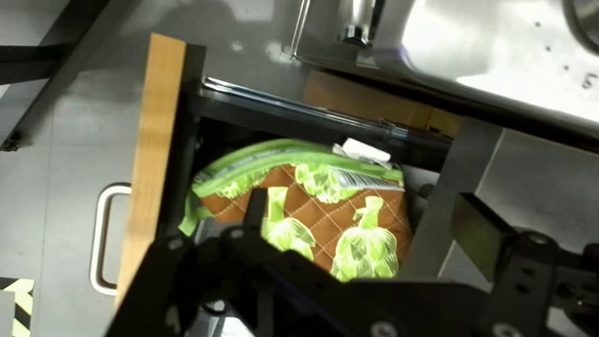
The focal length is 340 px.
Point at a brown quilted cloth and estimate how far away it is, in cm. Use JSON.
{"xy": [327, 218], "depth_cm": 26.9}
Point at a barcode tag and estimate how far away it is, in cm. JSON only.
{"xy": [352, 180], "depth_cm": 26.0}
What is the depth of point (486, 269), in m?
0.135
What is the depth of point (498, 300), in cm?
7.9
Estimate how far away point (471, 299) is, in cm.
9.1
